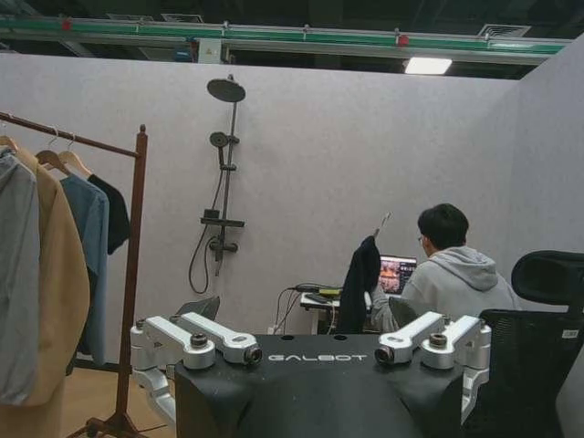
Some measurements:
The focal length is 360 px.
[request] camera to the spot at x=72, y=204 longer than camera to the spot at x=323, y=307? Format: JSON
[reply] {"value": false}
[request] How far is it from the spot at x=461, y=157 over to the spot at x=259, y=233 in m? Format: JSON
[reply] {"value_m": 1.42}
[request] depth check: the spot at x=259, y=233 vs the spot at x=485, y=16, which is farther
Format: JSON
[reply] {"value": "spot at x=485, y=16"}
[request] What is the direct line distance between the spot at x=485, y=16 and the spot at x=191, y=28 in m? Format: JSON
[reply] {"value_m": 3.64}
